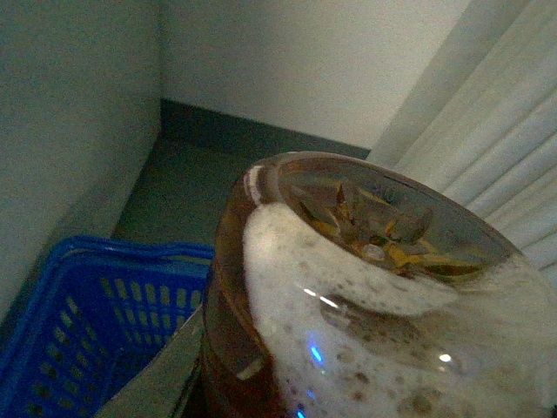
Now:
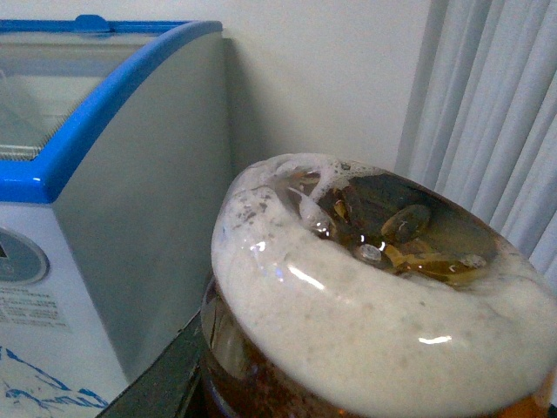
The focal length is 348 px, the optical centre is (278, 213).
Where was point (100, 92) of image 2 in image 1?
out of view
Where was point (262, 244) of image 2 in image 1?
moved
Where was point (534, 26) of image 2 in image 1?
out of view
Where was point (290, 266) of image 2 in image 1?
moved
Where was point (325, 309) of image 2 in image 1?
moved
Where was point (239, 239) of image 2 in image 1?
moved
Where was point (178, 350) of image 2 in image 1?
on the gripper
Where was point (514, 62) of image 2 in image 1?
out of view
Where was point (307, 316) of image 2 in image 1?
moved
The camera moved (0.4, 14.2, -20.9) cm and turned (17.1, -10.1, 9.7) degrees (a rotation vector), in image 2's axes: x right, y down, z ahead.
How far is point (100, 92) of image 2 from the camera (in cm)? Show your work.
In image 1: out of view, so can't triangulate
Depth by eye ≈ 32.7 cm
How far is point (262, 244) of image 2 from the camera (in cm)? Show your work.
In image 1: it moved, so can't triangulate
Depth by eye ≈ 6.5 cm
